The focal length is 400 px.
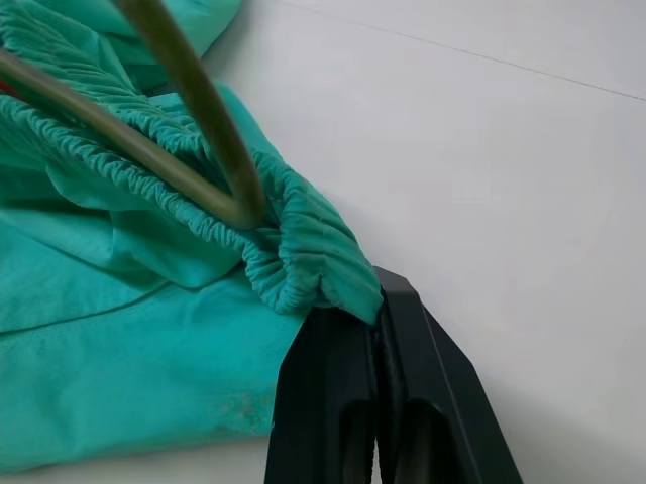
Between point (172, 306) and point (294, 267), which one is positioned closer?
point (294, 267)

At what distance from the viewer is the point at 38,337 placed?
0.132 m

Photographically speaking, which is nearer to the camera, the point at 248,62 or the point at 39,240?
the point at 39,240

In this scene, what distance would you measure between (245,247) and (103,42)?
133 millimetres

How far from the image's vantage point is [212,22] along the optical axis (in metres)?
0.249

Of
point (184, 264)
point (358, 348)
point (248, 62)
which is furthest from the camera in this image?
point (248, 62)

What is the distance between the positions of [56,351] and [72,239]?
0.038 metres

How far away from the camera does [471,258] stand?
170 millimetres

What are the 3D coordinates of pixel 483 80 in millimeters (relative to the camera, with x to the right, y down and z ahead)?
(102, -100, 241)

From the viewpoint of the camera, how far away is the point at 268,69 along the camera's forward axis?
25.4cm

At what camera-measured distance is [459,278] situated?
0.166 m

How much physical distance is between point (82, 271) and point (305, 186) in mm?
102

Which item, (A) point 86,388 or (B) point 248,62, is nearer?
(A) point 86,388

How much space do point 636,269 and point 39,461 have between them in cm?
23.5

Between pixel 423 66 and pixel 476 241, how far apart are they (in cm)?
13.5

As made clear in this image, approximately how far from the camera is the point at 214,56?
264 millimetres

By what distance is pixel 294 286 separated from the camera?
2.82 inches

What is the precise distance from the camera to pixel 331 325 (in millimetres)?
67

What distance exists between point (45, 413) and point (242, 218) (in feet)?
0.356

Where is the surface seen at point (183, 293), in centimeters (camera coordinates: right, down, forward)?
(-4.3, 1.6, 12.5)

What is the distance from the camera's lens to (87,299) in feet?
0.436

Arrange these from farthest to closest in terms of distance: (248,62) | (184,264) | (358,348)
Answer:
(248,62) → (184,264) → (358,348)

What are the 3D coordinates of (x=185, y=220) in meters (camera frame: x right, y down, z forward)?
(-0.026, -0.004, 0.076)
